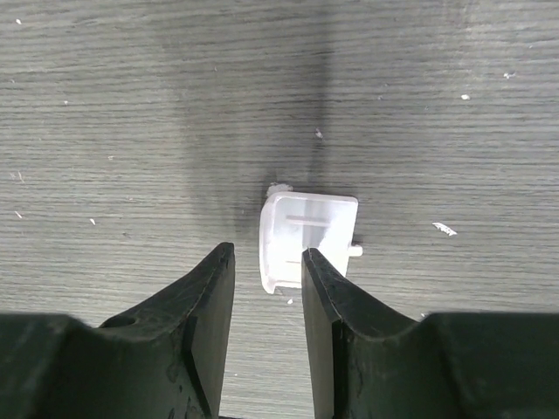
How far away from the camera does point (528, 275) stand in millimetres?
151

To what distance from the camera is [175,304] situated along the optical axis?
0.086m

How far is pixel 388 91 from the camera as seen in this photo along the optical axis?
0.375ft

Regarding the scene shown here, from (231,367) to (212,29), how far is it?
182 millimetres

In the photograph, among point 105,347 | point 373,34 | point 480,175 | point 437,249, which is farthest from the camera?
point 437,249

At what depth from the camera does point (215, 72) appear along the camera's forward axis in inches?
4.59

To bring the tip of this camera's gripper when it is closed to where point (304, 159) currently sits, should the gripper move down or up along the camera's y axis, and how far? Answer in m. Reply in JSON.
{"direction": "up", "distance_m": 0.035}

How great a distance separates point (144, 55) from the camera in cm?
11.6

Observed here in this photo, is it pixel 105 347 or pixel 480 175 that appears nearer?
pixel 105 347

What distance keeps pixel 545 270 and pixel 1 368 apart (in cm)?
17.4

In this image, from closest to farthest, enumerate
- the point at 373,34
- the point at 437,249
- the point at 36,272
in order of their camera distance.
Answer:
the point at 373,34 → the point at 437,249 → the point at 36,272

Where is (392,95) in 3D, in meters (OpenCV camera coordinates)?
(0.034, -0.035, 0.115)

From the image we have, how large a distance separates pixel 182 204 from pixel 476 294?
12.9 cm

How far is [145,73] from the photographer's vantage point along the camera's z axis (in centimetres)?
11.9

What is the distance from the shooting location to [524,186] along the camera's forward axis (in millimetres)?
128

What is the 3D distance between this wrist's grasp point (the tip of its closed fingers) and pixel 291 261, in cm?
1.2

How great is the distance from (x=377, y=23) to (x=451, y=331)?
0.094m

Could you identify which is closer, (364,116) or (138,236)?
(364,116)

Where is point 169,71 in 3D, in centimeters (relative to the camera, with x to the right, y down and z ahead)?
(-3.5, -4.4, 11.8)

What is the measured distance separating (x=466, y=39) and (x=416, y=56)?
0.044 feet

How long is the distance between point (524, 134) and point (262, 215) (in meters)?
0.092

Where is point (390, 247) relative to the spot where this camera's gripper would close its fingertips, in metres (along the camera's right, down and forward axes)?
(0.049, -0.002, 0.002)

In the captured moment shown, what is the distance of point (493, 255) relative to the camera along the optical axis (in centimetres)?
14.7

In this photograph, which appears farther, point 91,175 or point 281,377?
point 281,377

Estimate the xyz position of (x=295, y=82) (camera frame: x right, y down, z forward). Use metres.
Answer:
(0.005, -0.039, 0.116)

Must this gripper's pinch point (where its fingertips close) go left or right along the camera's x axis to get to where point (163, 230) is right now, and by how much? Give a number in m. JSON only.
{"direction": "left", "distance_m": 0.044}

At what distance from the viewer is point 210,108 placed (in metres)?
0.124
